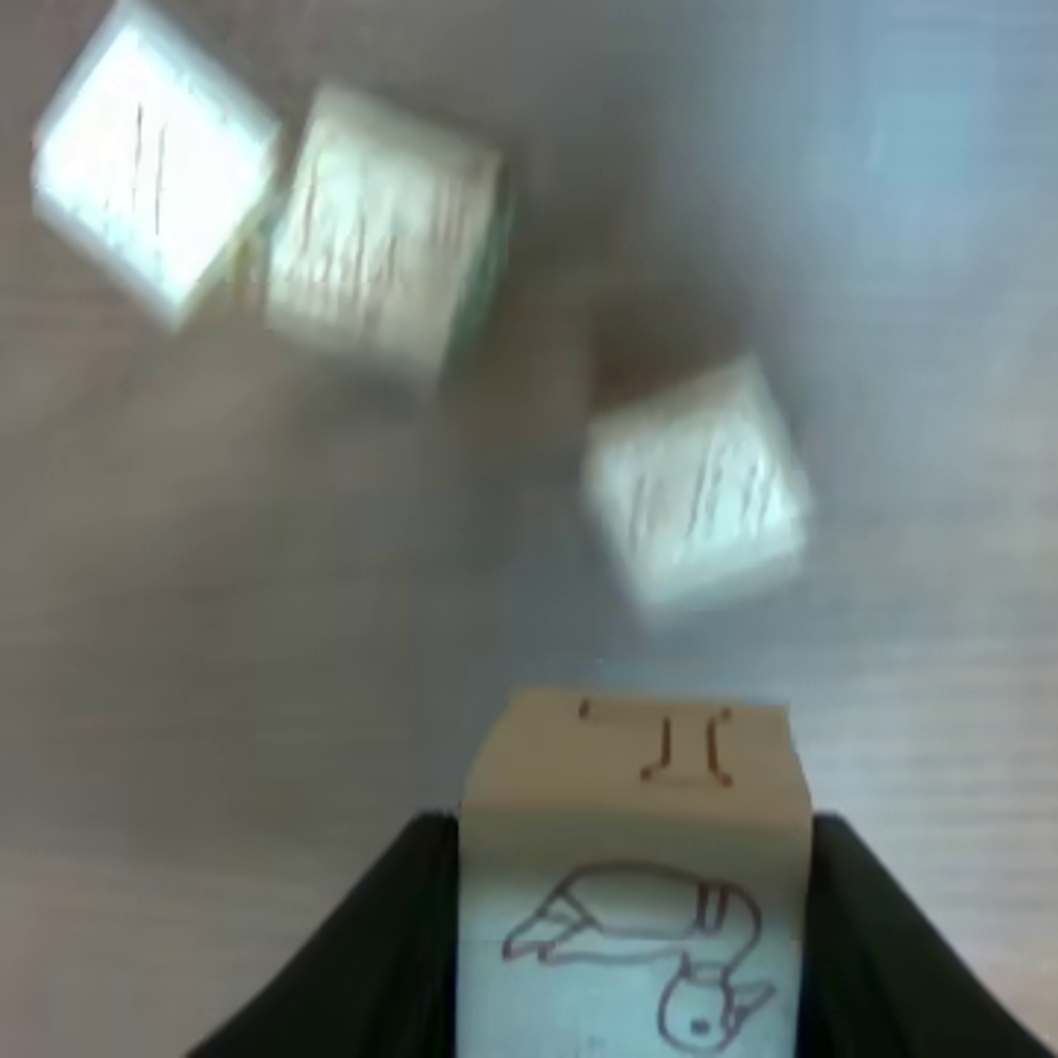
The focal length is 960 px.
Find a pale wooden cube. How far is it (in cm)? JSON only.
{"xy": [163, 136], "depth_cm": 14.5}
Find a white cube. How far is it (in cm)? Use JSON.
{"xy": [692, 468], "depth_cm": 15.5}
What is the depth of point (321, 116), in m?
0.143
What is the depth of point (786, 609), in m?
0.193
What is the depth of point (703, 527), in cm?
15.8
